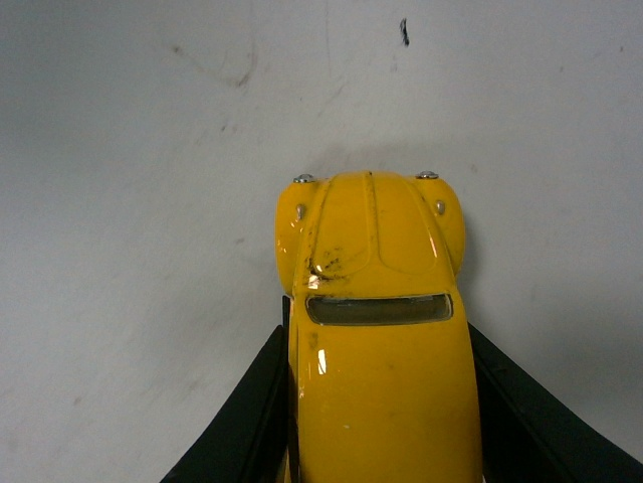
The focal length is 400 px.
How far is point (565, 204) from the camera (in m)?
0.127
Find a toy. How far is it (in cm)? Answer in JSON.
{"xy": [374, 303], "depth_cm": 8.3}
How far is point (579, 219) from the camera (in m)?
0.126
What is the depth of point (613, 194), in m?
0.128
